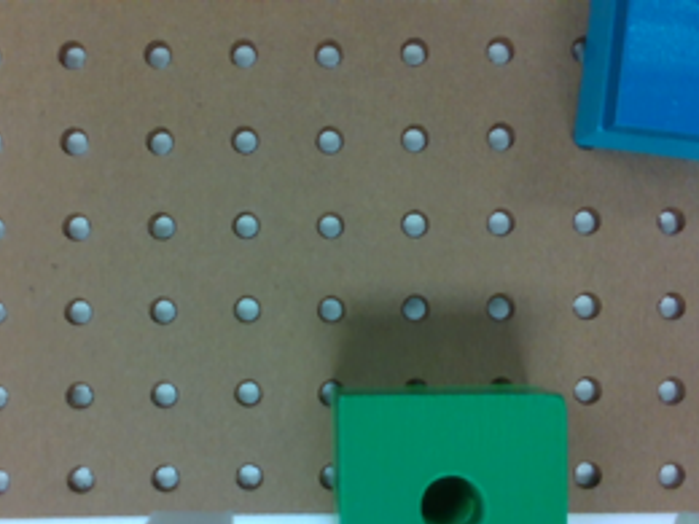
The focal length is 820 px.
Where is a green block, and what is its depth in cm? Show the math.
Location: (453, 482)
Opposite edges: (340, 503), (565, 503)
Apparent size = 565 - 340 = 225 px
True size ≈ 5.7 cm
Distance = focal length * true size / apparent size = 820 * 5.7 / 225 = 20.8 cm
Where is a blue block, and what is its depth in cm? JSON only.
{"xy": [641, 98], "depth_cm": 21.2}
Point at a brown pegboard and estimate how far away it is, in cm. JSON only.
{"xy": [458, 92], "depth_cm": 24.0}
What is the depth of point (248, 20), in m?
0.240
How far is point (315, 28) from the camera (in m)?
0.240
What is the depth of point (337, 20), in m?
0.240
